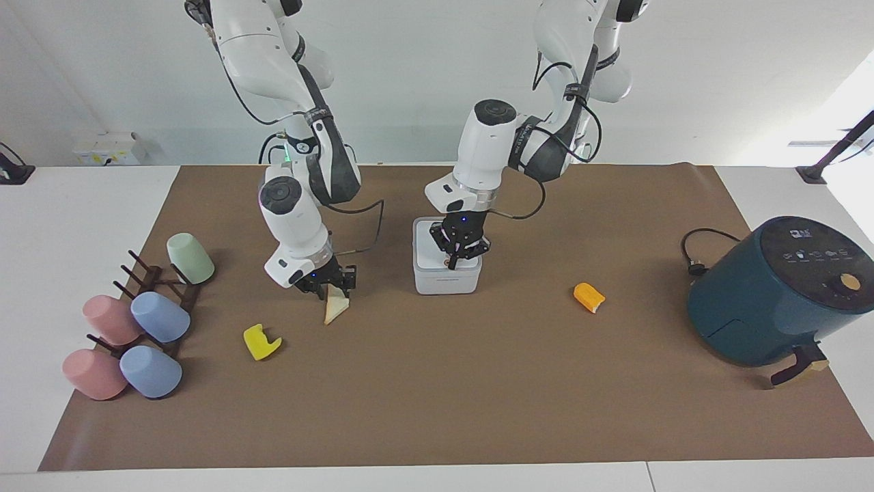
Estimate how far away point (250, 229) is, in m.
1.095
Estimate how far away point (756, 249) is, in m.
0.784
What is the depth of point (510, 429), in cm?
82.2
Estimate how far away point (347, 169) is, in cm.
77.4
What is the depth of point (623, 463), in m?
0.787
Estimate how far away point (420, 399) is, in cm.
85.0
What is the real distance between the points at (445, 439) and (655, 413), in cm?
42.6
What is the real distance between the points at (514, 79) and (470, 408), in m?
1.370
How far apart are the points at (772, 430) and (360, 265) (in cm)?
93.8
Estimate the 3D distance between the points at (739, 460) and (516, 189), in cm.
78.1
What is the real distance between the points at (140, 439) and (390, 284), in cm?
56.9
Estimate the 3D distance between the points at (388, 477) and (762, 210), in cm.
120.1
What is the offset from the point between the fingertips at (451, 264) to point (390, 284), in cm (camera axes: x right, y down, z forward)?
-14.2, 5.4, 10.2
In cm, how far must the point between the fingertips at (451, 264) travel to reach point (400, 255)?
19.7
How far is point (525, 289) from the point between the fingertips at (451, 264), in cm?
21.8
